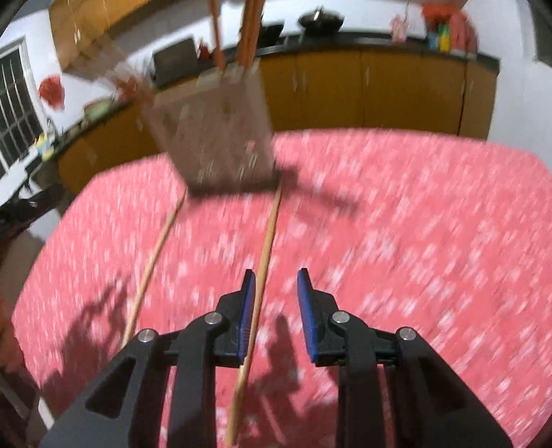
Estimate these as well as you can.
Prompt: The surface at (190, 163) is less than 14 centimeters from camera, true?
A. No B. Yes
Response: A

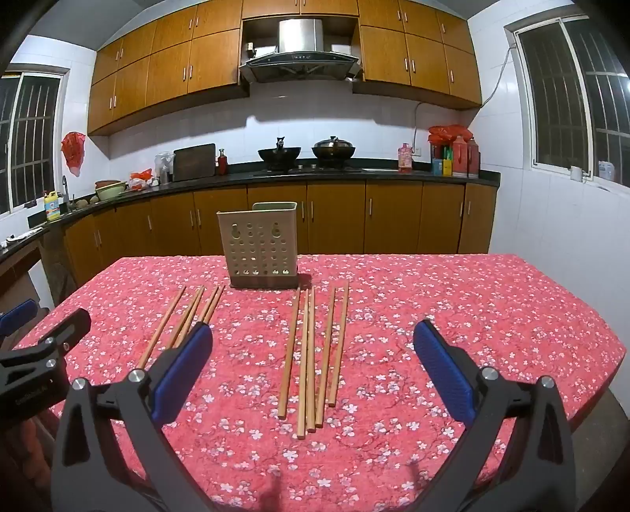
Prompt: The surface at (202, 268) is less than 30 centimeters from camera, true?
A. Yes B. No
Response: B

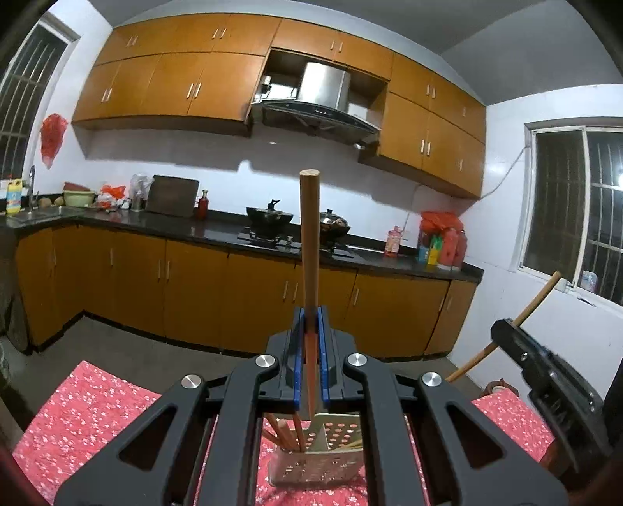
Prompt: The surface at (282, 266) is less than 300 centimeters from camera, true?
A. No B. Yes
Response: B

